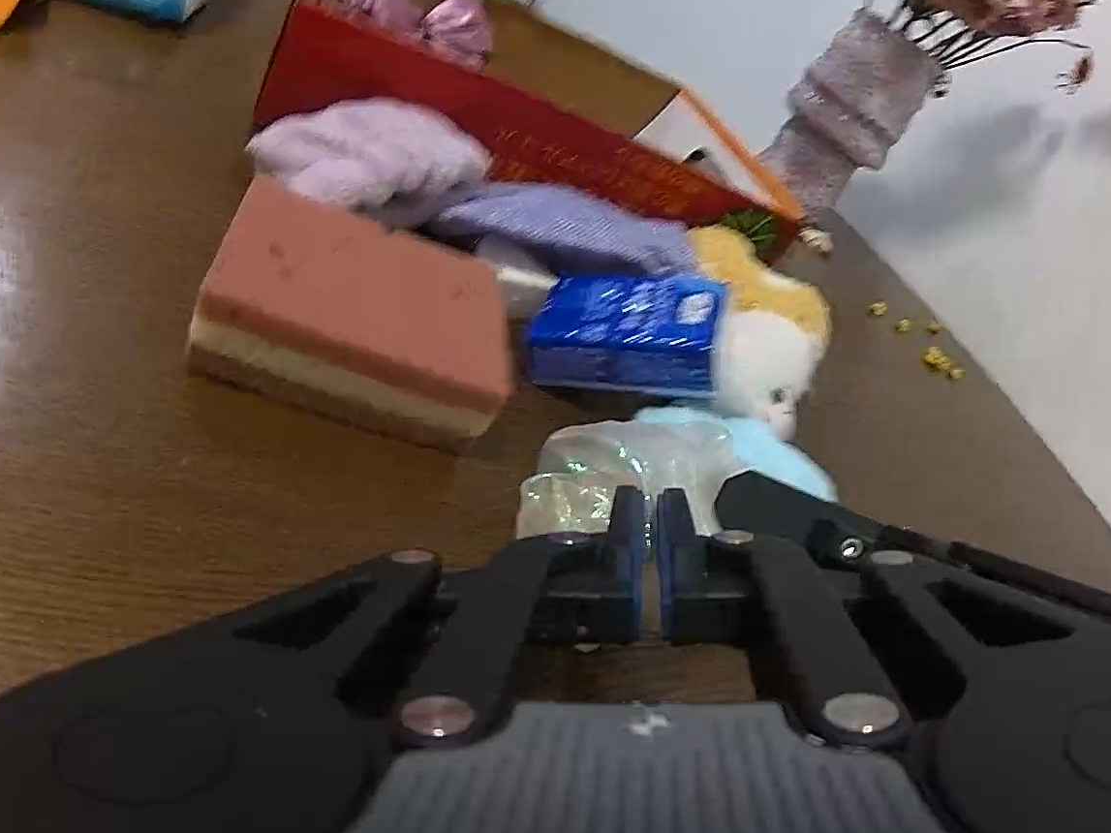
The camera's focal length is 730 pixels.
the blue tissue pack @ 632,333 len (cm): 7.4
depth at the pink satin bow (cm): 46.4
